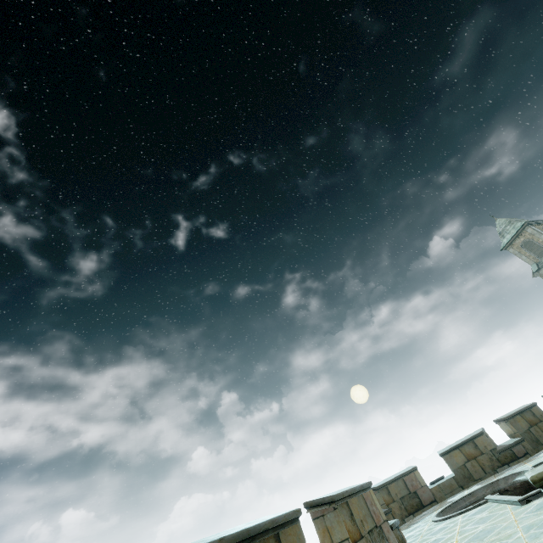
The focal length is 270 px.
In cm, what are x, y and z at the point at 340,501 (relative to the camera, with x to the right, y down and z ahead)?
(132, 438, 517)

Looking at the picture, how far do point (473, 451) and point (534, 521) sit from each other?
33.0ft

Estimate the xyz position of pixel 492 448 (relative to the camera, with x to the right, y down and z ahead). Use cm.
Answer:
(969, 775, 1190)

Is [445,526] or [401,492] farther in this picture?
[401,492]

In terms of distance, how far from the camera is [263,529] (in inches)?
132

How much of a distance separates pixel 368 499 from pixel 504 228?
58.4 meters

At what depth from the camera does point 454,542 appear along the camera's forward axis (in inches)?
218

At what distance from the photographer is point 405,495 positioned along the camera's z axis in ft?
39.6

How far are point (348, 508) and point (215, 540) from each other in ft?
12.0

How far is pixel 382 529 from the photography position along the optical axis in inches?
226

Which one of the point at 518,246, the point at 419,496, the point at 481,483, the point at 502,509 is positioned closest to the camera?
the point at 502,509

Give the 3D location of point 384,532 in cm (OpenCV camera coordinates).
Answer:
(239, 551, 574)

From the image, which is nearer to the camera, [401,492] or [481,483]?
[481,483]

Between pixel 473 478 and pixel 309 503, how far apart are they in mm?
11601

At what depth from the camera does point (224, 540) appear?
287 centimetres

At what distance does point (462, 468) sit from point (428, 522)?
4.76 m

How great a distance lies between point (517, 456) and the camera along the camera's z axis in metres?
11.3

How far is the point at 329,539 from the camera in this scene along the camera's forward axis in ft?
15.8

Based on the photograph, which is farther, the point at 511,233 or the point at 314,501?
the point at 511,233

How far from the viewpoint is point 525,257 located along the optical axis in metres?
44.7

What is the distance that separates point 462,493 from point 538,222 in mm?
52365

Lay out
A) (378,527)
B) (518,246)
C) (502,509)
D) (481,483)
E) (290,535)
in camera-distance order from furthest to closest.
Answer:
(518,246) > (481,483) > (502,509) > (378,527) > (290,535)

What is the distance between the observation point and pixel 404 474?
12.6m
